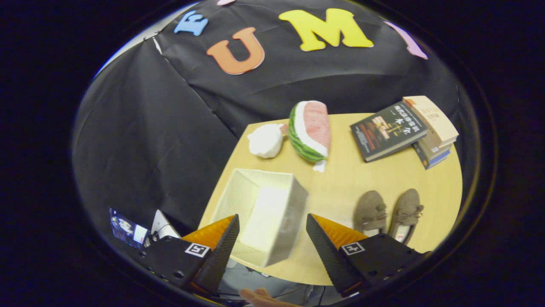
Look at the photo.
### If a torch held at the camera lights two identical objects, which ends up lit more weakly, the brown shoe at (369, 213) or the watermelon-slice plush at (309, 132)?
the watermelon-slice plush

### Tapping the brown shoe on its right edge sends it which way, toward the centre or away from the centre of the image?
toward the centre

